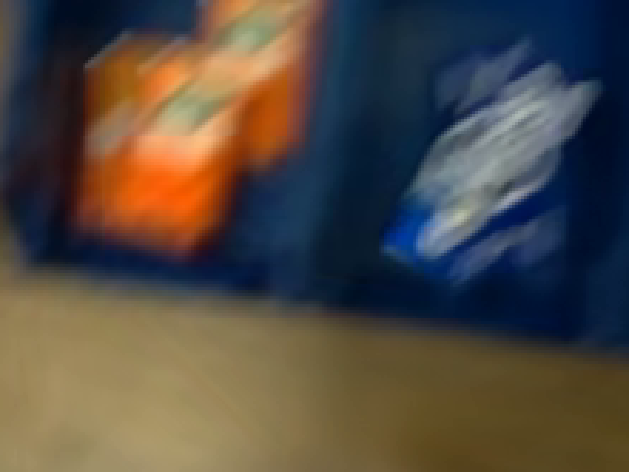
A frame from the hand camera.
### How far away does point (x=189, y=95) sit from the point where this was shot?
About 314 millimeters

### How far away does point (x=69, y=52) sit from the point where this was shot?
About 311 millimeters

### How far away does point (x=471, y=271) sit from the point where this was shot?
About 316 millimeters

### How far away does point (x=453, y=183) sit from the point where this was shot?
About 320 millimeters

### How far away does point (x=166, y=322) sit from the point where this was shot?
About 322 millimeters

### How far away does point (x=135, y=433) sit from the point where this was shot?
About 317 millimeters

